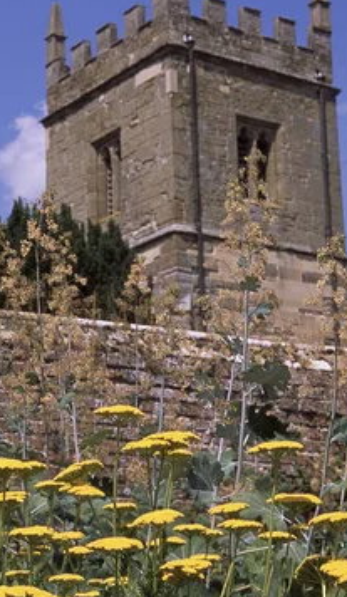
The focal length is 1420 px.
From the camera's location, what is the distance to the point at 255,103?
89.8ft

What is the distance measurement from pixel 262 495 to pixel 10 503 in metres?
1.28

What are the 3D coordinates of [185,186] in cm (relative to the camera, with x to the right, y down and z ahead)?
(21, -200, 2552)

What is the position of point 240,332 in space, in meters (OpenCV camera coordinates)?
(0.35, 0.18, 7.50)

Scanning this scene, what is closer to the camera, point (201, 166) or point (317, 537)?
point (317, 537)

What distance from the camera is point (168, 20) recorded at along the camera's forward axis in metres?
26.0

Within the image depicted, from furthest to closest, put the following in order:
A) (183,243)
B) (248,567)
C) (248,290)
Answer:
(183,243) → (248,290) → (248,567)

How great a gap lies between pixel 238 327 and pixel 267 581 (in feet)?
9.08

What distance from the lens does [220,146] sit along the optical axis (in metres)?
26.4

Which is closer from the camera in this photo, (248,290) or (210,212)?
(248,290)

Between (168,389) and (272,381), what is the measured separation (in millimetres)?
4183

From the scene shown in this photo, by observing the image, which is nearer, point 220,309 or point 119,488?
point 220,309

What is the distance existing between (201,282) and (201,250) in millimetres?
625

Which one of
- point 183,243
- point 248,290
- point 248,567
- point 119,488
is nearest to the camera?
point 248,567

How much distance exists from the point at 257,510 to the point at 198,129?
20963 millimetres

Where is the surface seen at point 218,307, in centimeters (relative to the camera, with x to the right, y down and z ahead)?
(22, 4, 697)

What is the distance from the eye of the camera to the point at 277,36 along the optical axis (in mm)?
28032

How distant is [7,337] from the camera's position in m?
9.72

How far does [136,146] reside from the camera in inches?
1055

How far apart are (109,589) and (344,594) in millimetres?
809

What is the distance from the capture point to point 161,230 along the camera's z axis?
83.2 feet

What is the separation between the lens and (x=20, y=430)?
7.09 m

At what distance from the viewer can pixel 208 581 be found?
5231 mm
